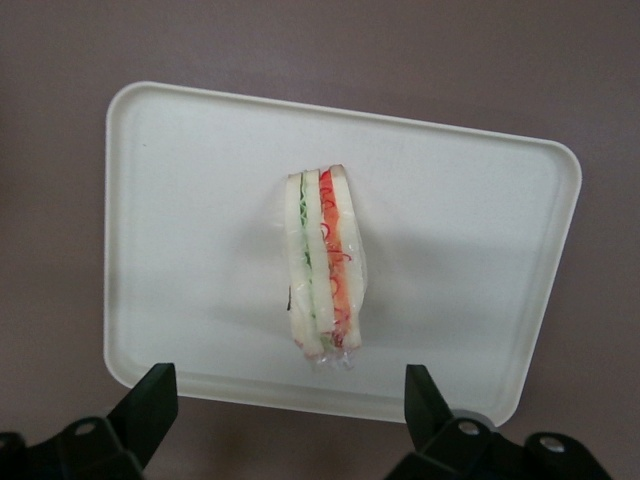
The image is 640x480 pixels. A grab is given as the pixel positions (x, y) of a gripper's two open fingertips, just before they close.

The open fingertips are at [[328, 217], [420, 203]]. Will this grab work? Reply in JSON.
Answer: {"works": false, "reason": "finger_hits_object"}

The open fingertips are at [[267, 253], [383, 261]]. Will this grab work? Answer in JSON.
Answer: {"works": true}

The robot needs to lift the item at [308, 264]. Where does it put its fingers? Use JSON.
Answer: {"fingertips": [[273, 263], [378, 255]]}

